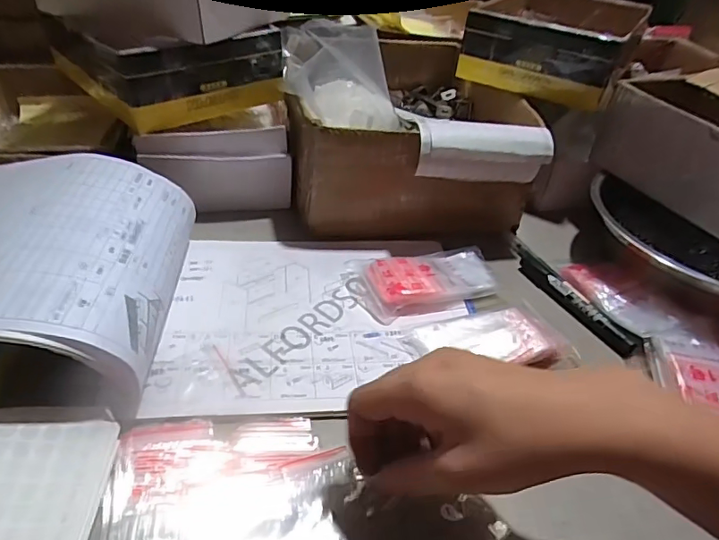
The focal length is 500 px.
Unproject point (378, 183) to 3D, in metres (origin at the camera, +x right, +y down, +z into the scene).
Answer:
(0.019, -0.086, 0.497)

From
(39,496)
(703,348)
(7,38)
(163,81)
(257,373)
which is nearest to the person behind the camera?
(39,496)

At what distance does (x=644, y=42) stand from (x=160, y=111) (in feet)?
2.79

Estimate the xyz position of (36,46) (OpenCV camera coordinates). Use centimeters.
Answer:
(-41.4, -28.7, 64.2)

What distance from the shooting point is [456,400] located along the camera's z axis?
0.799 feet

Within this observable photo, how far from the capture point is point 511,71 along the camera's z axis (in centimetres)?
56.8

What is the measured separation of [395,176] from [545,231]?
0.690ft

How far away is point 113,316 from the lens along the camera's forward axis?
1.044ft

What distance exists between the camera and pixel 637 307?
446 millimetres

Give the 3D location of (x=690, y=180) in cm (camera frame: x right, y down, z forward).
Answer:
(32.1, -8.7, 48.6)

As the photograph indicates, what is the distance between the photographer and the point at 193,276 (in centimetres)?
45.3

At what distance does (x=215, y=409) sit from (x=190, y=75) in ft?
1.05

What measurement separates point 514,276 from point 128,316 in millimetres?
357

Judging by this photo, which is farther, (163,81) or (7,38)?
(7,38)

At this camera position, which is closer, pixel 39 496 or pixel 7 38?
pixel 39 496

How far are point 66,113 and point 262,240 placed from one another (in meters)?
0.35

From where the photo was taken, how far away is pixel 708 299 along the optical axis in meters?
0.44

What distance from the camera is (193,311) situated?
1.377 feet

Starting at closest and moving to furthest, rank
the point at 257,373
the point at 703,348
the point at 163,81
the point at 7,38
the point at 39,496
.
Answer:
1. the point at 39,496
2. the point at 257,373
3. the point at 703,348
4. the point at 163,81
5. the point at 7,38

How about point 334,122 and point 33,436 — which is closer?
point 33,436

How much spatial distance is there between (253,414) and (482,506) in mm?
161

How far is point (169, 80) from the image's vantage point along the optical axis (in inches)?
18.74

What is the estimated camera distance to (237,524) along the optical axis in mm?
287
